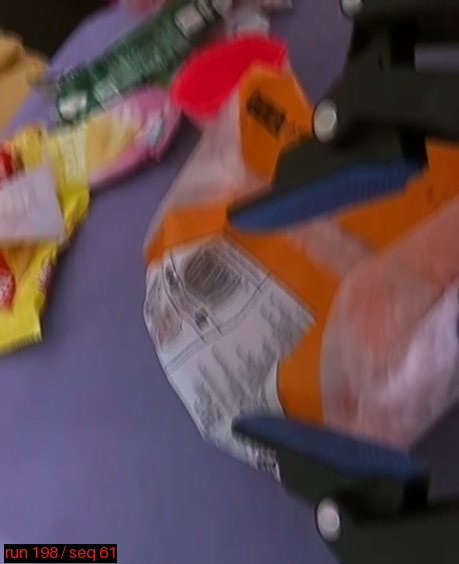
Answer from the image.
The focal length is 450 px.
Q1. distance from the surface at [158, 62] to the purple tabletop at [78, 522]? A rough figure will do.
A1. Best guess: 28 centimetres.

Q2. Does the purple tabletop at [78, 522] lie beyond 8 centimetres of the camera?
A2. Yes.

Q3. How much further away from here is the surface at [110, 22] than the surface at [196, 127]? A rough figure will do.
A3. 20 centimetres more distance.

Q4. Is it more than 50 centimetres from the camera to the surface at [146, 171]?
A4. No.

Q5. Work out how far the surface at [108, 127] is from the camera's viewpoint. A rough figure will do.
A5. 27 centimetres, roughly.

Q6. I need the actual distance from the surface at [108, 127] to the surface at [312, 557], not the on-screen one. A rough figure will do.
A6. Just about 26 centimetres.

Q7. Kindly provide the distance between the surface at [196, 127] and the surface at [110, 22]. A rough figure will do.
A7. About 31 centimetres.

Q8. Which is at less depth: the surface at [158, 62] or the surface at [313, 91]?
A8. The surface at [313, 91] is closer to the camera.

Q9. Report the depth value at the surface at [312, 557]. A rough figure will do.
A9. Looks like 12 centimetres.

